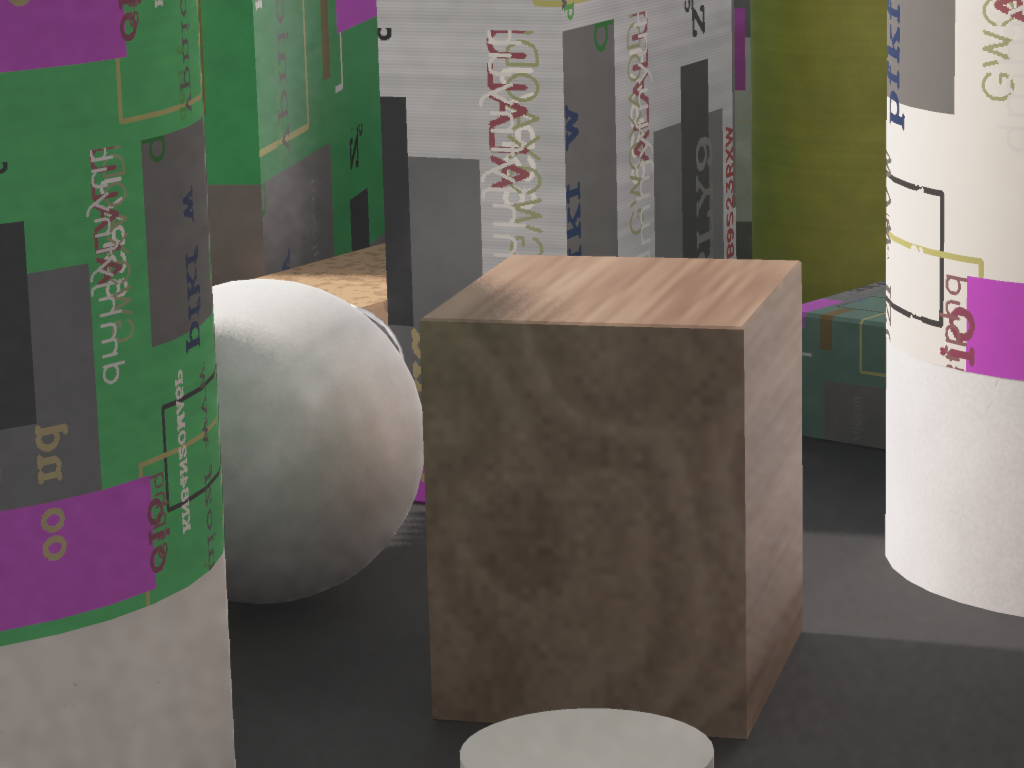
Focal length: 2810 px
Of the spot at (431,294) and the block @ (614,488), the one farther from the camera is the spot at (431,294).
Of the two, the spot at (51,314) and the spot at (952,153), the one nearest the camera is the spot at (51,314).
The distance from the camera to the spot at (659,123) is 55.5 centimetres.
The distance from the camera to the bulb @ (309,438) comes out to 45.5 centimetres.
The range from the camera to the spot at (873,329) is 57.0 centimetres.
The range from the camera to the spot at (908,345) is 47.7 centimetres.
